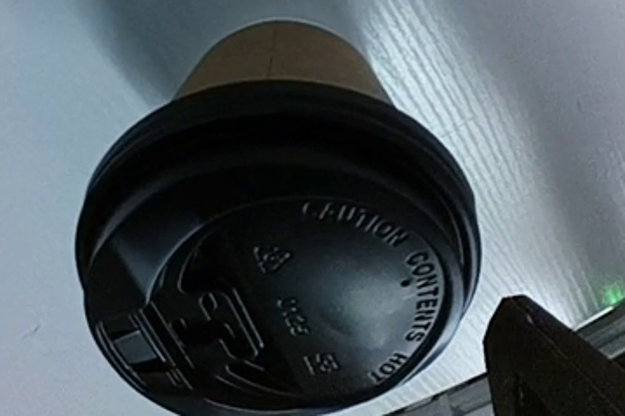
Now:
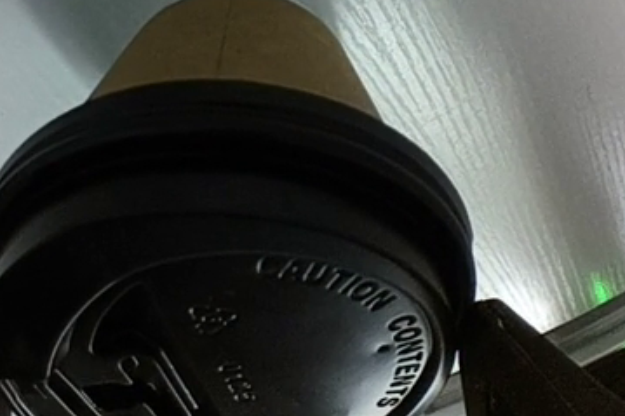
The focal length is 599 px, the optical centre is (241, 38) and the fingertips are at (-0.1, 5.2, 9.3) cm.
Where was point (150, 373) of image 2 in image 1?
[225, 312]
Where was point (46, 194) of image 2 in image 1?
[140, 174]
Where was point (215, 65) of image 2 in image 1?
[265, 73]
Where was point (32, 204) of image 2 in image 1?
[134, 184]
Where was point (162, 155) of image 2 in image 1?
[231, 141]
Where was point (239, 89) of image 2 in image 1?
[286, 85]
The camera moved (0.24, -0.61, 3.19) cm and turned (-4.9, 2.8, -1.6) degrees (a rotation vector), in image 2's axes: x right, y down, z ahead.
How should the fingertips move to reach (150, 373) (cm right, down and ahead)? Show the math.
In image 1: (225, 312)
Lens distortion: too large to triangulate
Depth by eye ≈ 7.9 cm
Right of the camera ≈ -1.4 cm
Down from the camera ≈ 5.0 cm
Offset = (right, down, depth) − fingertips = (-1.4, 5.0, 7.9) − (-0.1, 5.2, 9.3) = (-1.3, -0.2, -1.4) cm
Would the fingertips close on that exact spot? yes
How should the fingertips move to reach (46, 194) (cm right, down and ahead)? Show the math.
In image 1: (140, 174)
Lens distortion: noticeable, but triangulation still works here
Without the rotation = (140, 174) rotated by (4.9, -2.8, 1.6) degrees = (108, 119)
Shift in y = 119 − 194 = -75 px
Pixels from centre = 119 − 38 = 81 px
Depth = (focal length × move down − pixels from centre × move ahead) / shift = (599 × (-0.61) − 81 × 3.19) / (-75) = (-365.39 − 258.39) / (-75) = -623.78 / (-75) = 8.3 cm
Right of the camera ≈ -2.9 cm
Down from the camera ≈ 2.3 cm
Offset = (right, down, depth) − fingertips = (-2.9, 2.3, 8.3) − (-0.1, 5.2, 9.3) = (-2.8, -2.9, -1.0) cm
Would the fingertips close on that exact spot? no
